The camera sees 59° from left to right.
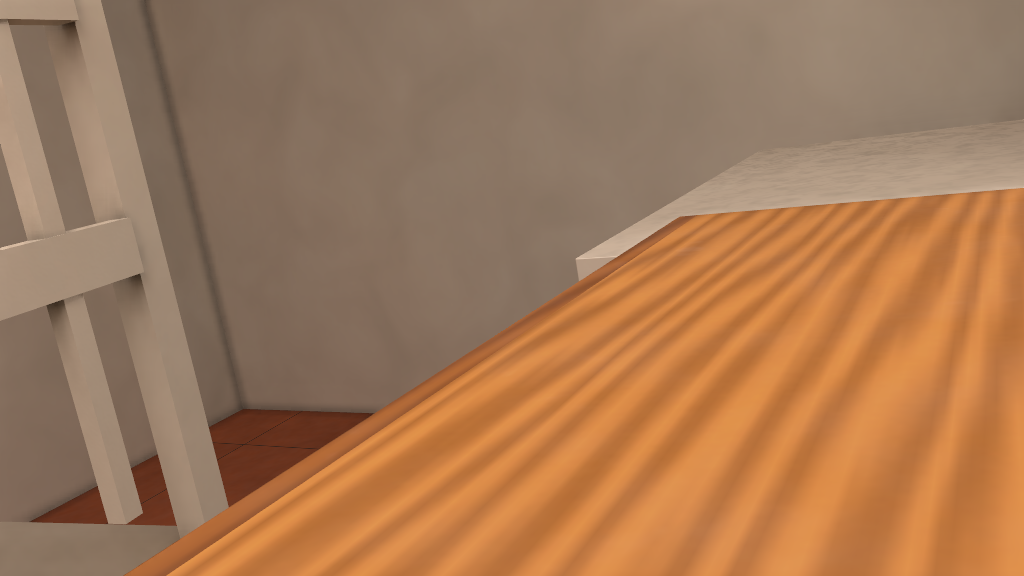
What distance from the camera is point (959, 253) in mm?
359

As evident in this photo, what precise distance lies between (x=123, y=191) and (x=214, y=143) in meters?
2.482

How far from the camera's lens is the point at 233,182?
10.335ft

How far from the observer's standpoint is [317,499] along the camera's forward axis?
0.228 meters

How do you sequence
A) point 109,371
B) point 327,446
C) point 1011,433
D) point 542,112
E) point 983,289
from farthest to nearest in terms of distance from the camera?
point 109,371 > point 542,112 > point 983,289 > point 327,446 > point 1011,433

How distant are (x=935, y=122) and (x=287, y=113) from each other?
6.371ft

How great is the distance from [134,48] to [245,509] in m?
3.221

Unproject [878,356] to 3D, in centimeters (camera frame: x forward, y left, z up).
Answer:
(26.1, -10.7, -2.0)

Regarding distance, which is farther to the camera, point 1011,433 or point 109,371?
point 109,371

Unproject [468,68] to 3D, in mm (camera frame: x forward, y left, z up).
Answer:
(2602, 126, 637)

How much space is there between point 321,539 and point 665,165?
2279mm

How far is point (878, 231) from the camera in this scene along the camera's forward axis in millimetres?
422

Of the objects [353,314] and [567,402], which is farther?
[353,314]

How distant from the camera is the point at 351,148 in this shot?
2.873 meters

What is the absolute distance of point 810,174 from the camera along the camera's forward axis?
1548mm

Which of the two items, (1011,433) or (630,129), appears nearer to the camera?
(1011,433)

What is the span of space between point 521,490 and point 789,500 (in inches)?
2.42

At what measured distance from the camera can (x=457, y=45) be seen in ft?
8.528

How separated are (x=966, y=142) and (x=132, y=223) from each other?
1428mm

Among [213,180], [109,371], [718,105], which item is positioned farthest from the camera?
[213,180]

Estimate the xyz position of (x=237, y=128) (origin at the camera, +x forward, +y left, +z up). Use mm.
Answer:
(3075, 941, 547)

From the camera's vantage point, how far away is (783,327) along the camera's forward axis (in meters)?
0.303

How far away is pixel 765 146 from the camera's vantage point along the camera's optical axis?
2270mm
